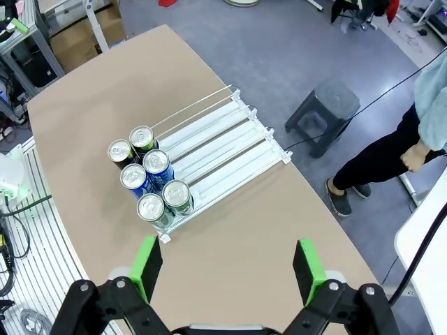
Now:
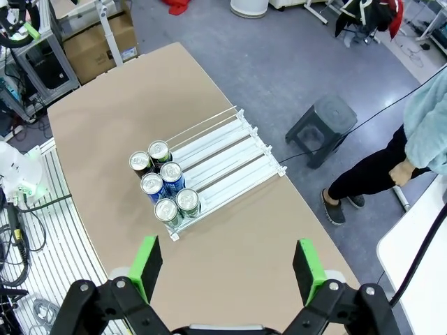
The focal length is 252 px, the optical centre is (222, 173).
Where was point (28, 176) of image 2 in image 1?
[9, 177]
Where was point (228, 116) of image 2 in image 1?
[222, 98]
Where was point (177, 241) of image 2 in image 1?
[168, 243]
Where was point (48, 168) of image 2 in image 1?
[30, 168]
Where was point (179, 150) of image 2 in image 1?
[167, 138]
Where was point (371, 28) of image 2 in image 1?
[368, 13]
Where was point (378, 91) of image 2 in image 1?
[378, 77]
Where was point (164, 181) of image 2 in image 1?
[148, 173]
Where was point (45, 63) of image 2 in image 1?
[32, 62]
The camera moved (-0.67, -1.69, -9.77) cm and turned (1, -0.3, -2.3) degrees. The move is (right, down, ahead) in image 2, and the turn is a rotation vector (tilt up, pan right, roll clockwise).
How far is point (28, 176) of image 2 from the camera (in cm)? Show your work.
In image 1: (9, 177)
Lens distortion: too large to triangulate
Estimated depth ≈ 74.6 cm
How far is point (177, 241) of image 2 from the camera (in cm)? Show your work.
In image 1: (168, 243)
Lens distortion: small
Corrected for the turn = (168, 243) rotated by (-1, 0.3, 2.3) degrees = (166, 245)
Parallax in x = 166 - 177 = -11 px
Pixels from centre = 166 - 222 = -56 px
Depth = (focal length · move right - pixels from centre · move ahead) / parallax = (252 · (-0.67) - (-56) · (-9.77)) / (-11) = (-168.84 - 547.12) / (-11) = -715.96 / (-11) = 65.1 cm
